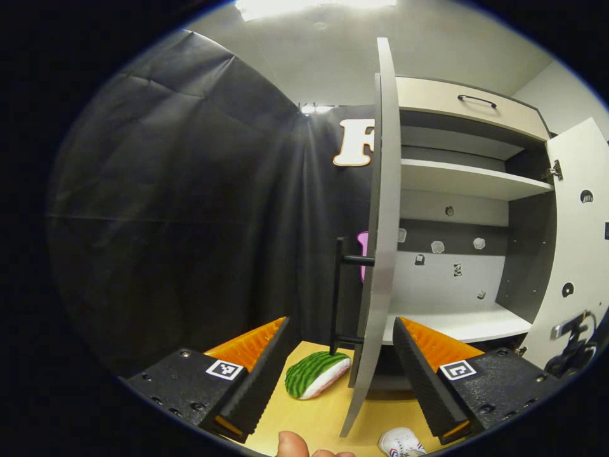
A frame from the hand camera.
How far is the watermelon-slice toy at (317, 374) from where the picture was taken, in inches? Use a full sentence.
Along the camera's viewing axis, the watermelon-slice toy at (317, 374) is 19.0 in out.

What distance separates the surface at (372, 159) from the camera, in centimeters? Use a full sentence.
The z-distance from the camera to the surface at (372, 159) is 81.9 cm.

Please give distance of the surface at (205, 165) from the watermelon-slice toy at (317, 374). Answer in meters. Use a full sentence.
The estimated distance from the watermelon-slice toy at (317, 374) to the surface at (205, 165) is 0.763 m.

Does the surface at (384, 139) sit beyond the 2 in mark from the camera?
Yes

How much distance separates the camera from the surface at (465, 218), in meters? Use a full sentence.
The surface at (465, 218) lies at roughly 0.513 m from the camera.

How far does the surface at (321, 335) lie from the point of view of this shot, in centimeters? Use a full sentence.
Seen from the camera, the surface at (321, 335) lies at a depth of 93.2 cm.

